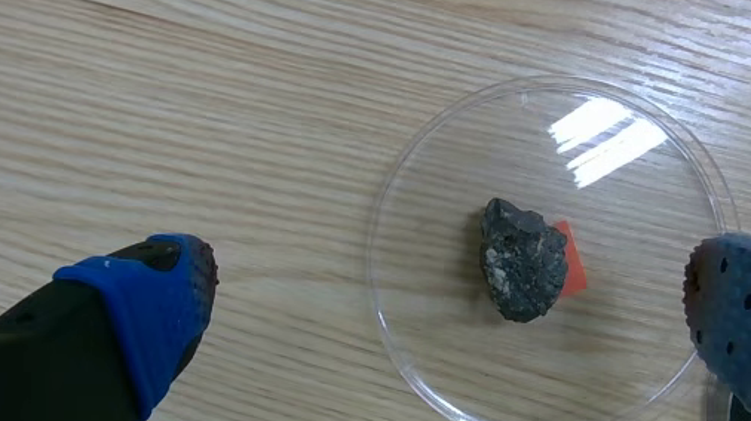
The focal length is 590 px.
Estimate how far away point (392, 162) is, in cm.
16.1
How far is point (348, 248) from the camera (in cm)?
16.2
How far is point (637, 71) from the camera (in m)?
0.159
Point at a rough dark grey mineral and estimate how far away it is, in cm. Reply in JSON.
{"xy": [523, 252], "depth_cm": 13.8}
